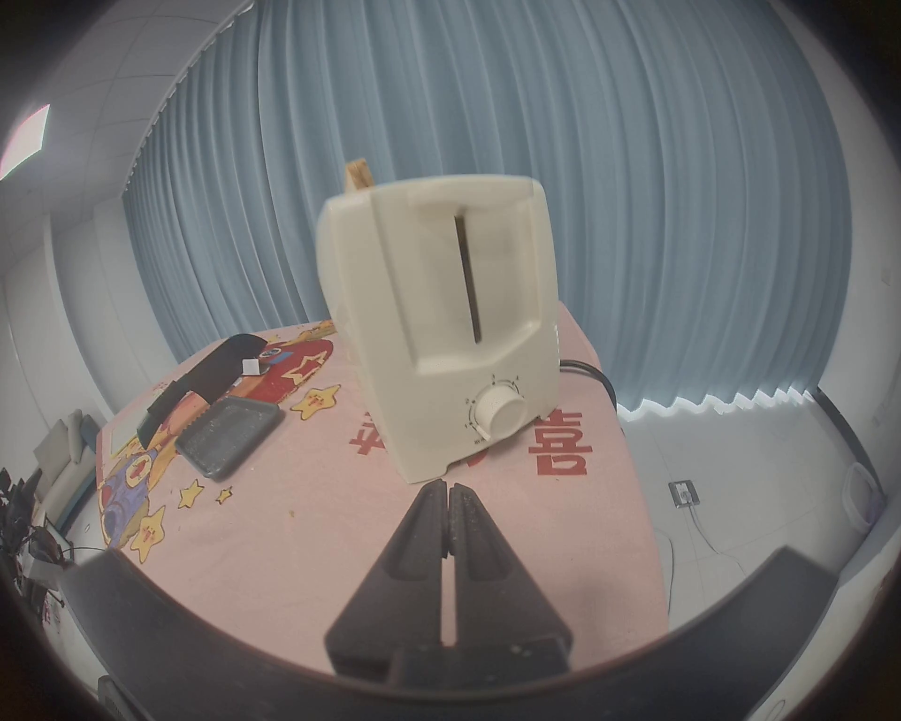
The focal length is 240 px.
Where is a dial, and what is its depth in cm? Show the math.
Location: (497, 411)
Opposite edges: (476, 427), (522, 396)
Size in pixels = sqrt((522 - 476)**2 + (427 - 396)**2) = 55 px
Physical size ~ 3.1 cm
Distance = focal length * physical size / size in pixels = 240 * 3.1 / 55 = 13.5 cm
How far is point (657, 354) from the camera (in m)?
0.875
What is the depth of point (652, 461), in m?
0.790
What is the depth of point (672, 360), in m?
0.867
